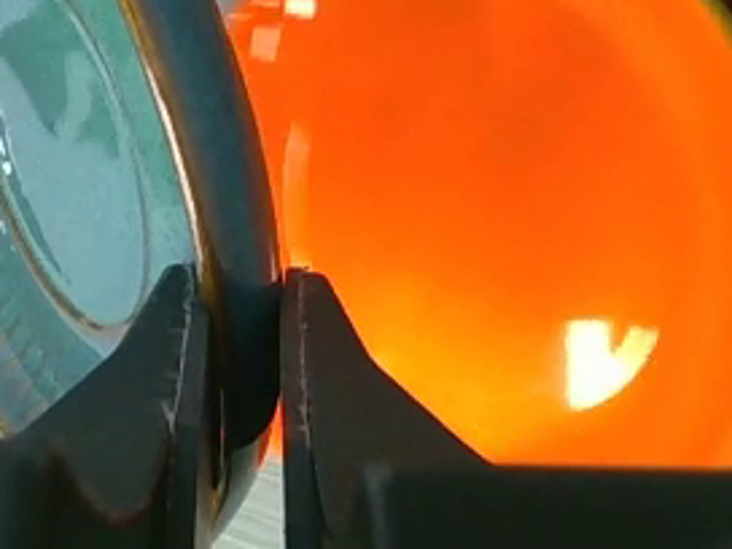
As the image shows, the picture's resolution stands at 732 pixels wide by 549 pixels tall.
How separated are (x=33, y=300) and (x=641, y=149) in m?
0.121

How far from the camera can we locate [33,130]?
186 millimetres

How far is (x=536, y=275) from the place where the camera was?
23.1cm

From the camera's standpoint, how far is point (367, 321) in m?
0.262

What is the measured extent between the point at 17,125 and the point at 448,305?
10.7 cm

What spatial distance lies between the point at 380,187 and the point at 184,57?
5.74 inches

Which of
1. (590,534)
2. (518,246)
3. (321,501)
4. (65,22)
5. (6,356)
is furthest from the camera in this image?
(518,246)

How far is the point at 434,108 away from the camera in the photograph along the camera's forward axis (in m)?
0.243

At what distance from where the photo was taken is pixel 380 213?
0.258m

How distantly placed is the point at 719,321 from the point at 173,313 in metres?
0.115

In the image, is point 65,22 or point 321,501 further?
point 65,22

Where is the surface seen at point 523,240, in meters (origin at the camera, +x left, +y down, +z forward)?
(-0.034, -0.008, 0.233)

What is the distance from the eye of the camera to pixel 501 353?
0.785ft

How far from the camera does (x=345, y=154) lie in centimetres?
25.9

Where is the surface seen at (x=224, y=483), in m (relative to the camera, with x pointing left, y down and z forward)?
(0.017, 0.024, 0.125)

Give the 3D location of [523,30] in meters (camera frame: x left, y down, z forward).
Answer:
(-0.032, -0.050, 0.216)

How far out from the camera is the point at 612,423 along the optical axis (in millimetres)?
221

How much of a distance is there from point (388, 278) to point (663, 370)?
2.84 inches

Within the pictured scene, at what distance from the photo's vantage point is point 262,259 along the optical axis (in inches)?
4.76

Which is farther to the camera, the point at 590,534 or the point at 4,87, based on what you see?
the point at 4,87

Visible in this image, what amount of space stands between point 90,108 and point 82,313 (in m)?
0.043

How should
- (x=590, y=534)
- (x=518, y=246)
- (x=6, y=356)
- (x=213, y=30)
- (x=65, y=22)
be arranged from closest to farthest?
(x=590, y=534) → (x=213, y=30) → (x=65, y=22) → (x=6, y=356) → (x=518, y=246)

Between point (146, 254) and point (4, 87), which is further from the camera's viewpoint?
point (4, 87)
